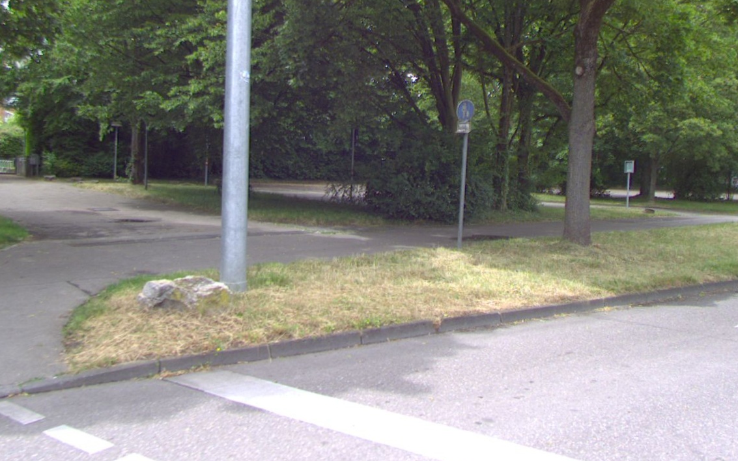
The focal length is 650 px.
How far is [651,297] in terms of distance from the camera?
9392 millimetres

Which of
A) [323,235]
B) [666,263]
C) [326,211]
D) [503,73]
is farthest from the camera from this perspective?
[503,73]

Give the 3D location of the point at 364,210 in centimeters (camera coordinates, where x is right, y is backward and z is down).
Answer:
(-16, -1960, -59)

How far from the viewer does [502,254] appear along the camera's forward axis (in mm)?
11615

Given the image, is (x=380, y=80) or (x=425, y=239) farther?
(x=380, y=80)

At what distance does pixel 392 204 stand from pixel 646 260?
8255 millimetres

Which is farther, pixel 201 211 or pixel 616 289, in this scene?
pixel 201 211

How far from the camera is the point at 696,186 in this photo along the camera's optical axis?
41.2m

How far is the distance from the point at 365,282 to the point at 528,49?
63.4ft

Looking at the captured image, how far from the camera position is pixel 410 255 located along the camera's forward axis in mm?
10628

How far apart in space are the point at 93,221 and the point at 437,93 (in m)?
11.8

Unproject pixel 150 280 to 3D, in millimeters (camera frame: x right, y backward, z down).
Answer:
(-2566, -7481, 565)

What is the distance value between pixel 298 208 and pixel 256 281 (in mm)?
12213

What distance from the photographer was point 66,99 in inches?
1336

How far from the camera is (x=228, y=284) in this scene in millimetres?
7165

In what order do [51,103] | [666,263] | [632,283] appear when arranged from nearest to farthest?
[632,283], [666,263], [51,103]

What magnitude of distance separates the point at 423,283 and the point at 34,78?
106 feet

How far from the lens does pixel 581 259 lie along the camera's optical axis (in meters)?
11.3

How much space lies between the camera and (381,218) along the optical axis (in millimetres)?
18430

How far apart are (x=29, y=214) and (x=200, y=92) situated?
6.56 meters

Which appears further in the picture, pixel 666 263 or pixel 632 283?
pixel 666 263

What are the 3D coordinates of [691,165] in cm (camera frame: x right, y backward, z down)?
(1983, -4143, -393)

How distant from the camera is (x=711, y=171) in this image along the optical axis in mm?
41006
